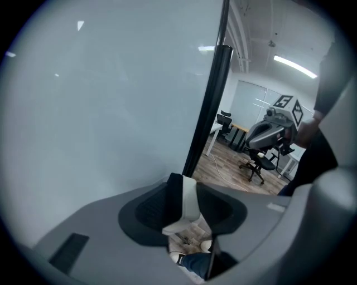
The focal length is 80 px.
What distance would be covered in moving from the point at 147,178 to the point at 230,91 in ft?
12.266

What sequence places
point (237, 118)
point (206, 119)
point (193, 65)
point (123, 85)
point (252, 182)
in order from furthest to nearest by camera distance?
1. point (237, 118)
2. point (252, 182)
3. point (206, 119)
4. point (193, 65)
5. point (123, 85)

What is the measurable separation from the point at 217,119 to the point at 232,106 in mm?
945

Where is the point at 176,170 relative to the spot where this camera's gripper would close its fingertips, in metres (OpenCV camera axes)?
(-0.013, -0.005, 0.031)

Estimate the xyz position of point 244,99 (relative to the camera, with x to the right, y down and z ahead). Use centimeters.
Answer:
(236.5, -156.1, 242.1)

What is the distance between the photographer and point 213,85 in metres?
0.101

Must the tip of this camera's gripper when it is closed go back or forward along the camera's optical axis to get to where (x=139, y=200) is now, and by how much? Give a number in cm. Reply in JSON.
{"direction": "back", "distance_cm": 5.0}

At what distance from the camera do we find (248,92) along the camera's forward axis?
222.9 centimetres

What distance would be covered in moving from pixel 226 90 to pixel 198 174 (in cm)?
289.6

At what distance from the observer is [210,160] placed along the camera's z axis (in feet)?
6.024

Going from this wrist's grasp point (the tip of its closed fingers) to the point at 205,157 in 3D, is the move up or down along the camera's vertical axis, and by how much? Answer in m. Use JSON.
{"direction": "down", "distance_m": 0.310}

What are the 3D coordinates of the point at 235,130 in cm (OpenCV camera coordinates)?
(207.2, -41.2, 280.1)

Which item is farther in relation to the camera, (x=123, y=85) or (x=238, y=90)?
(x=238, y=90)

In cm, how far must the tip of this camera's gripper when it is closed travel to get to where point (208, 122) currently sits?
9.7

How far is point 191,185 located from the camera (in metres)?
0.102

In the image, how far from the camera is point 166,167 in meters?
0.112

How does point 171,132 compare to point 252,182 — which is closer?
point 171,132

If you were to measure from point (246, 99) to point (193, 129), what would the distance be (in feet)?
11.877

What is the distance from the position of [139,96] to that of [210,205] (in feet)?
0.369

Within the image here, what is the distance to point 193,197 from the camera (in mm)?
96

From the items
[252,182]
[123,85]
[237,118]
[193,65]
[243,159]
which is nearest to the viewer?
[123,85]

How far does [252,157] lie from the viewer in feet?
5.271

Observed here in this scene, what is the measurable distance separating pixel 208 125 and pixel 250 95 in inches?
141.88

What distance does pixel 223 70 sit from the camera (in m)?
0.092

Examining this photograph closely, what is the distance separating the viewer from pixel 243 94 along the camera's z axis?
2406mm

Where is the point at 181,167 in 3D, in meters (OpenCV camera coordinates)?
(0.005, 0.048, 0.155)

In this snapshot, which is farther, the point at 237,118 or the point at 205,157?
the point at 237,118
